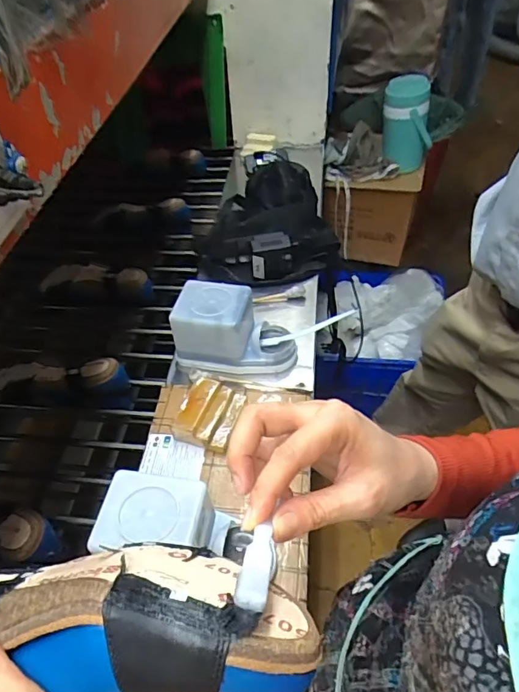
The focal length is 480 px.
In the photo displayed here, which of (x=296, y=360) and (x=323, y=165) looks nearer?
(x=296, y=360)

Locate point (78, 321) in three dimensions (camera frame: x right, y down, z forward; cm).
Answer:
(-39.0, -5.1, 101.5)

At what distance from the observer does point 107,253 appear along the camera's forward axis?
120.6cm

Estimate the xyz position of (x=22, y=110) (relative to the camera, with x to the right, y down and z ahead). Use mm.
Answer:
(-195, -191, 397)

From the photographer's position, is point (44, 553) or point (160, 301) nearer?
point (44, 553)

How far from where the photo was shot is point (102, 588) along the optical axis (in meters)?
0.204

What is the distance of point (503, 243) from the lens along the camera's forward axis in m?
0.641

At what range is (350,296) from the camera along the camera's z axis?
1.683m

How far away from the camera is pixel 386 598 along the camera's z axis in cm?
34.5

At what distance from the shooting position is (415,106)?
4.452 feet

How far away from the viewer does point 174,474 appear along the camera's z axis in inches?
25.68

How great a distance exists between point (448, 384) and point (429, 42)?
1963 millimetres

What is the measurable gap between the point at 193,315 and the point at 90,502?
536 mm

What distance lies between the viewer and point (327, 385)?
4.838ft

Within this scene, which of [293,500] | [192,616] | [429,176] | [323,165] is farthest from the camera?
[429,176]

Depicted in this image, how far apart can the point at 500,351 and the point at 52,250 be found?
1.015 m

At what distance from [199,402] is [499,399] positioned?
49.9 centimetres

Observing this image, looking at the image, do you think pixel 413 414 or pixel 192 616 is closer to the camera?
pixel 192 616

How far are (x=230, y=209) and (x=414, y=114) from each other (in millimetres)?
661

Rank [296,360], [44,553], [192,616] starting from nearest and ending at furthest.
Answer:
[192,616] < [44,553] < [296,360]

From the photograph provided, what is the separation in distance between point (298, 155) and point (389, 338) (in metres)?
0.596

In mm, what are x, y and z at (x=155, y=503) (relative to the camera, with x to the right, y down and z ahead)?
(-113, 171, 502)

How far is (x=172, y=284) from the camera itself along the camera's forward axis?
40.76 inches
